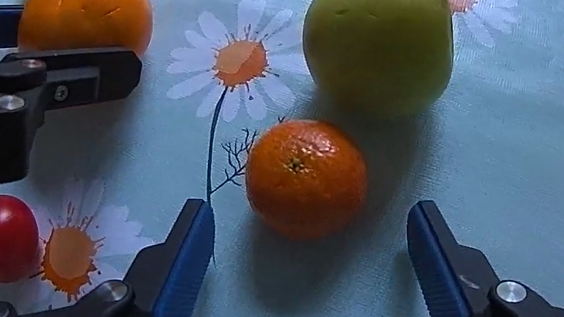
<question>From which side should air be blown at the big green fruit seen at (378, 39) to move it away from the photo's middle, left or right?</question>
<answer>left</answer>
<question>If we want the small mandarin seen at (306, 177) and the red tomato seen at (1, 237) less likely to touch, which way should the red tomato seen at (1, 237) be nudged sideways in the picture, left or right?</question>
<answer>left</answer>
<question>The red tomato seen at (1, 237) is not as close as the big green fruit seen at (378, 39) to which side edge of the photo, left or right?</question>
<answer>right</answer>
